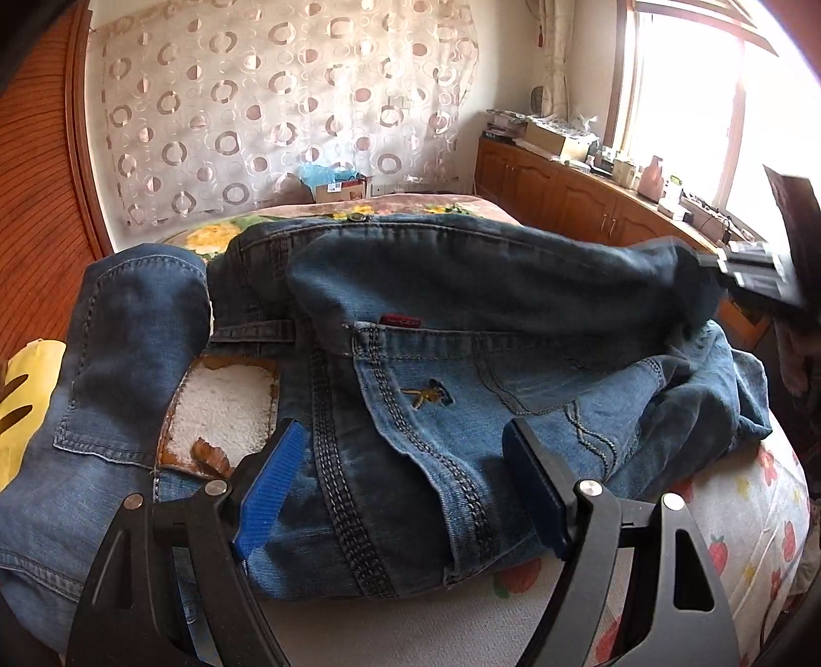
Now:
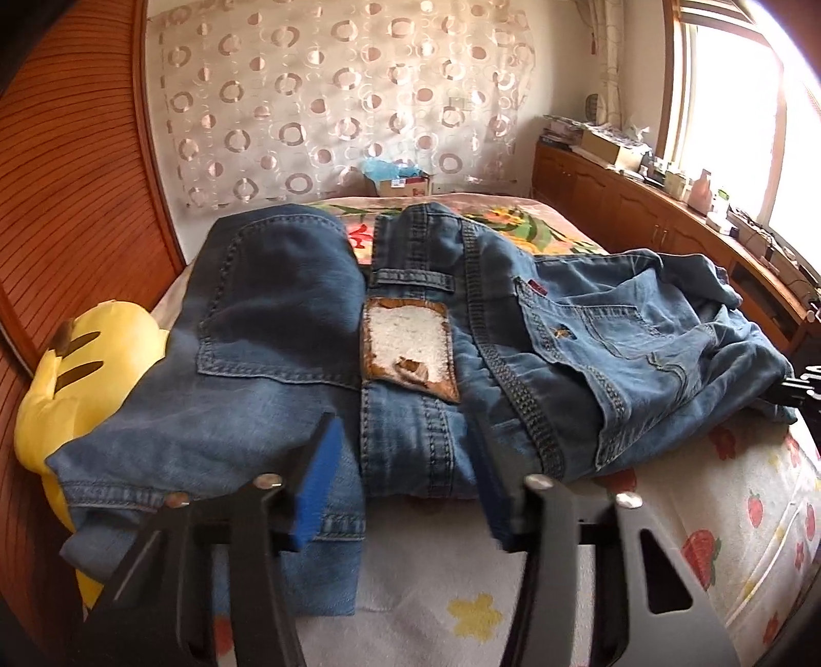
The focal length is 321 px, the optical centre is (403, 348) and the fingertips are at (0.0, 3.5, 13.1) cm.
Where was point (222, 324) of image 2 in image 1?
[81, 387]
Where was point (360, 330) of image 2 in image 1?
[170, 402]
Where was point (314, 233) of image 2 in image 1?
[153, 280]
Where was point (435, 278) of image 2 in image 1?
[268, 329]
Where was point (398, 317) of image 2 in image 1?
[219, 381]
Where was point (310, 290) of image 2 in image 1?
[134, 353]
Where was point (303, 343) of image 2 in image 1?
[128, 415]
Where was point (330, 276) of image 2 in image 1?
[153, 335]
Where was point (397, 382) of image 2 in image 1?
[188, 472]
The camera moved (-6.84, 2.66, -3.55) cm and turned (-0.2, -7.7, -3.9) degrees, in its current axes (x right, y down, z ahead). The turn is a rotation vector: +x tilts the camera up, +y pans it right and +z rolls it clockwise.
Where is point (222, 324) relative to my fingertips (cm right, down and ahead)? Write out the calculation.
Same point in image 1: (81, 387)
Lens distortion: too large to triangulate
Estimated depth ~ 17.9 cm
Right of the camera ~ -11.4 cm
Down from the camera ~ -1.5 cm
From the fingertips = (right, down, depth) - fingertips = (-11.4, -1.5, 17.9) - (0.0, 3.5, 13.1) = (-11.4, -5.0, 4.8) cm
Would closing now pinch that exact spot? no
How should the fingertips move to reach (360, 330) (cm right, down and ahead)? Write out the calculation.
Same point in image 1: (170, 402)
Lens distortion: too large to triangulate
Estimated depth ~ 16.9 cm
Right of the camera = (x - centre x) * depth / focal length = (360 - 403) * 16.9 / 321 = -2.3 cm
Down from the camera = (y - centre y) * depth / focal length = (330 - 348) * 16.9 / 321 = -0.9 cm
From the fingertips = (right, down, depth) - fingertips = (-2.3, -0.9, 16.9) - (0.0, 3.5, 13.1) = (-2.3, -4.4, 3.8) cm
Would closing now pinch that exact spot? no
